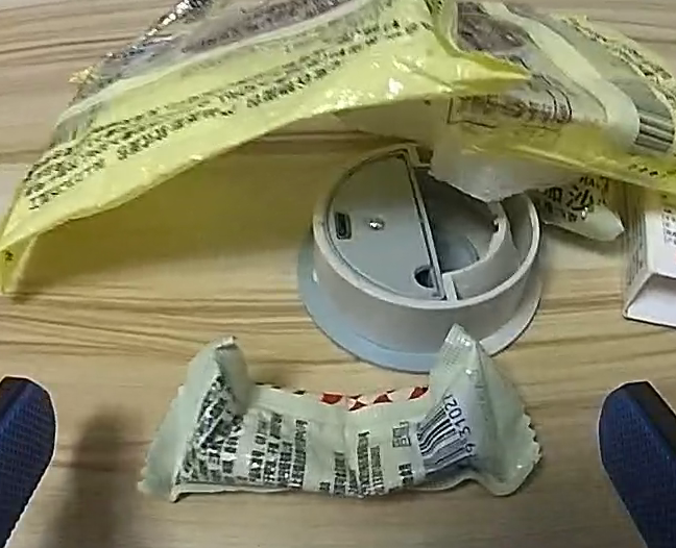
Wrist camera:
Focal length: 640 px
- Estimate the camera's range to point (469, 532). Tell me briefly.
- Approximately 109 mm.
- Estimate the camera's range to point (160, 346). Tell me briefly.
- Approximately 136 mm.
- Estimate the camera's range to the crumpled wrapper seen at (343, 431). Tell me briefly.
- Approximately 115 mm.
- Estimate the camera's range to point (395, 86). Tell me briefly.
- Approximately 102 mm.
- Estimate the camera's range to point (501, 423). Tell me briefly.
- Approximately 114 mm.
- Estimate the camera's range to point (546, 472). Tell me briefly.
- Approximately 116 mm.
